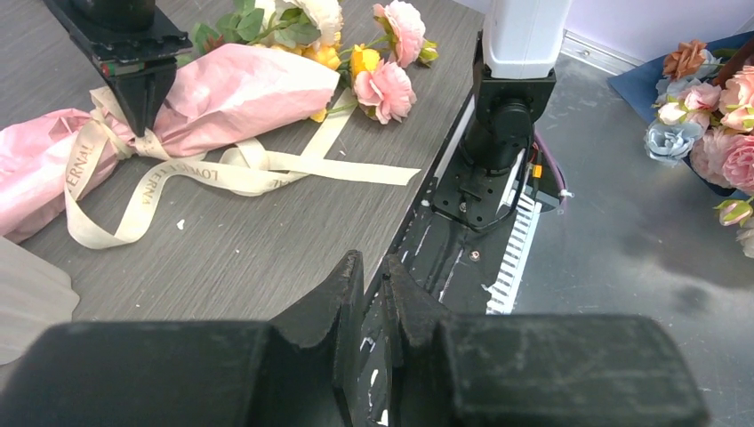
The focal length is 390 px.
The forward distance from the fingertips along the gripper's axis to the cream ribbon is 0.202 m.
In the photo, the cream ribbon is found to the left of the gripper.
